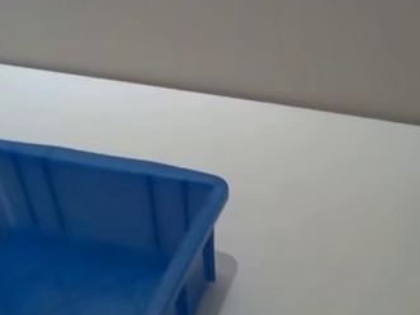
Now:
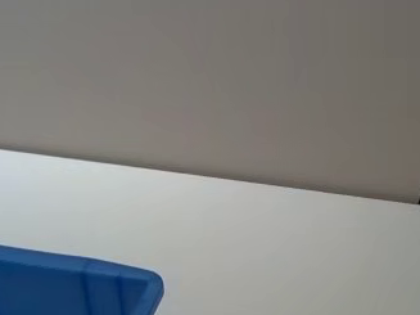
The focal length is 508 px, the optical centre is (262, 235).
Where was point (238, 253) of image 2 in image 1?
[296, 175]
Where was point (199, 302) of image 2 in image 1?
[258, 219]
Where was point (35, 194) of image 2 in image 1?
[96, 114]
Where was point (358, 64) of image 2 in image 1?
out of view
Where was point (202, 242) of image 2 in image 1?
[260, 163]
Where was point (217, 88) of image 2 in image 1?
[280, 7]
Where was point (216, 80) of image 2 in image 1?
out of view
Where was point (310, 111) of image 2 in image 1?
[375, 32]
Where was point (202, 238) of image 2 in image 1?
[260, 160]
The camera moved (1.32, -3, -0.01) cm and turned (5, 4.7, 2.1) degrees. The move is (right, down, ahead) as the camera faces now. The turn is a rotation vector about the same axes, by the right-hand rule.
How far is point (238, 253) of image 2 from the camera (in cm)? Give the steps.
Match in image 1: (296, 175)
Lens distortion: small
With the camera's turn undone = (296, 175) rotated by (-5, -4.7, -2.1) degrees = (253, 219)
Parallax in y = 219 − 253 = -34 px
Pixels from centre = 219 − 235 = -16 px
Depth = (focal length × move down − pixels from centre × move ahead) ÷ parallax = (508 × (-3) − (-16) × (-0.01)) ÷ (-34) = (-1524 − 0.16) ÷ (-34) = -1524.16 ÷ (-34) = 44.8 cm
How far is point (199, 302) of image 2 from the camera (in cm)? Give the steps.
Match in image 1: (258, 219)
Lens distortion: small
With the camera's turn undone = (258, 219) rotated by (-5, -4.7, -2.1) degrees = (216, 264)
Parallax in y = 264 − 302 = -38 px
Pixels from centre = 264 − 235 = 29 px
Depth = (focal length × move down − pixels from centre × move ahead) ÷ parallax = (508 × (-3) − 29 × (-0.01)) ÷ (-38) = (-1524 − (-0.29)) ÷ (-38) = -1523.71 ÷ (-38) = 40.1 cm
